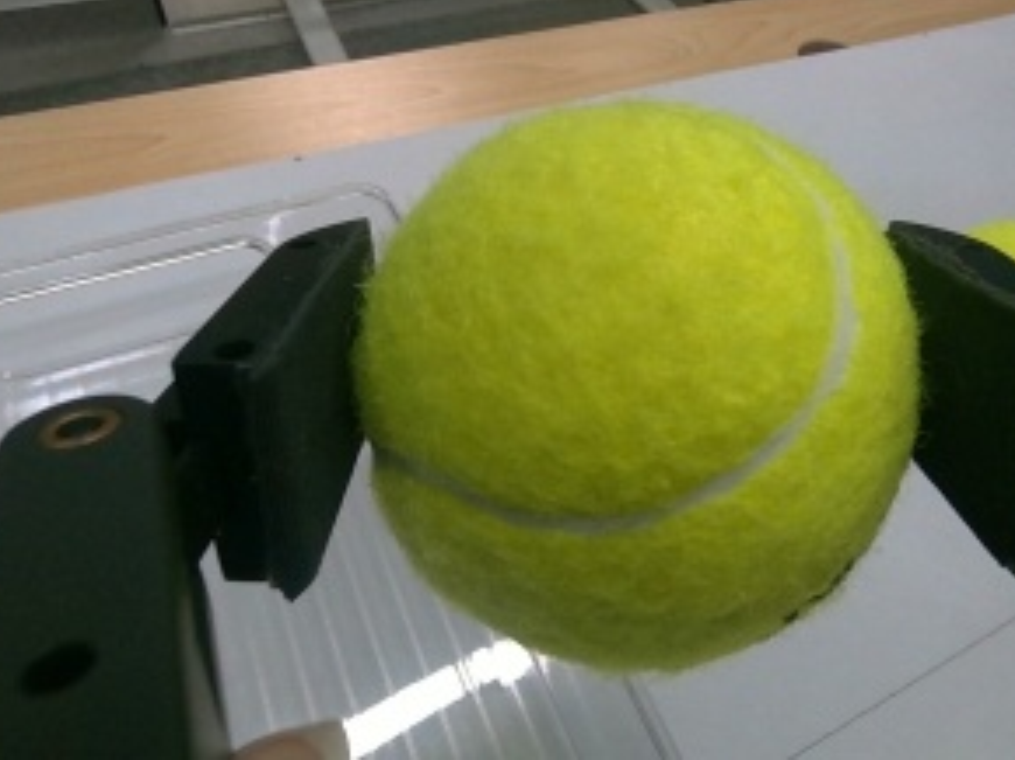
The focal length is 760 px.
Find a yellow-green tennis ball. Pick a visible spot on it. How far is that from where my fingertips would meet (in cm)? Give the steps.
Where the fingertips would meet: at (610, 306), depth ≈ 10.8 cm
Yellow-green tennis ball: at (635, 344), depth ≈ 7.5 cm
Forward = object depth − fingertip depth = 7.5 − 10.8 = -3.3 cm
Right of the fingertips ≈ 0.1 cm
Down from the fingertips ≈ 0.5 cm
Distance = √(forward² + right² + down²) = √((-3.3)² + 0.1² + 0.5²) = 3.3 cm
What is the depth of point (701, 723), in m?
0.212
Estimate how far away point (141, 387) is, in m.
0.259
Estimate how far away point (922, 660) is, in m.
0.232
